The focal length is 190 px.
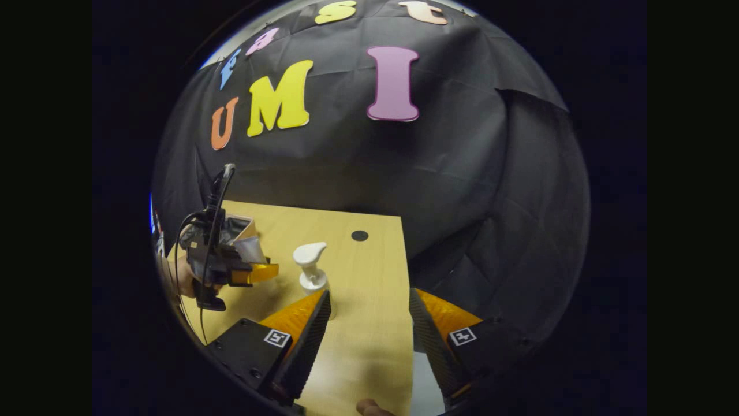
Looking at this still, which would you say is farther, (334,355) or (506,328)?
(334,355)

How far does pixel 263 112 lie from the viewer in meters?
0.548

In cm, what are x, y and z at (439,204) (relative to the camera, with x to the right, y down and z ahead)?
(28.4, -9.6, 71.4)

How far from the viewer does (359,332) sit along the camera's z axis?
320mm

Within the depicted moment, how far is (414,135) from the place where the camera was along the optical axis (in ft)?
1.872

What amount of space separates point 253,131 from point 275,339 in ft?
2.814

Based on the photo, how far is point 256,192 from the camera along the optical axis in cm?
76.7

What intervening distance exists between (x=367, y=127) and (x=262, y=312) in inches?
26.90

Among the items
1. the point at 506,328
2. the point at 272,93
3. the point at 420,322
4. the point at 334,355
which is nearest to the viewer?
the point at 506,328

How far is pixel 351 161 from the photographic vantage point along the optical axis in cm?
64.8

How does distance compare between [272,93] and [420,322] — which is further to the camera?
[272,93]

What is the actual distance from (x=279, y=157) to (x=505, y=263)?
40.59 inches

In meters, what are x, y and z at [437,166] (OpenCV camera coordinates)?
(0.250, -0.243, 0.625)

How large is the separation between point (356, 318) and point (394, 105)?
0.694 metres

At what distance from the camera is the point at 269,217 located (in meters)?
0.698

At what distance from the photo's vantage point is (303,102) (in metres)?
0.525

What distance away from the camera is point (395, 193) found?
2.324 feet

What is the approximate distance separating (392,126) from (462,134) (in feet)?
0.824

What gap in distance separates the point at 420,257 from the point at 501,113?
83.2 cm

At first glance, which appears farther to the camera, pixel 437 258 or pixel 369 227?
pixel 437 258

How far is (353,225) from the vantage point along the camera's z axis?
66.8cm

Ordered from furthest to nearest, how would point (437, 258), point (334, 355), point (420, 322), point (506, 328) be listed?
point (437, 258) → point (334, 355) → point (420, 322) → point (506, 328)

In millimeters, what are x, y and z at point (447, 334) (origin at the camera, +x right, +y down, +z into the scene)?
(42, 66, 78)
